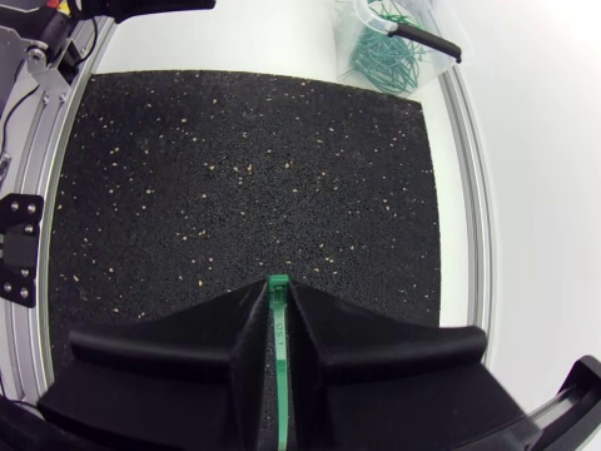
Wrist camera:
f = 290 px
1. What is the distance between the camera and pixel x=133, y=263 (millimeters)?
315 millimeters from the camera.
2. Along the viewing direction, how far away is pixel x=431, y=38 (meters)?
Roughly 0.275 meters from the viewpoint.
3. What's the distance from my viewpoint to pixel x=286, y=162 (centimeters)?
It's about 38.0 centimeters away.
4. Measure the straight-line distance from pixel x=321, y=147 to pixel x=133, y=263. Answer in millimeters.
Approximately 301 millimeters.
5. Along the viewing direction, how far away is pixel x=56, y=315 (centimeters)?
Somewhere near 27.3 centimeters.
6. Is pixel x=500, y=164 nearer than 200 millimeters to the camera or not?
No
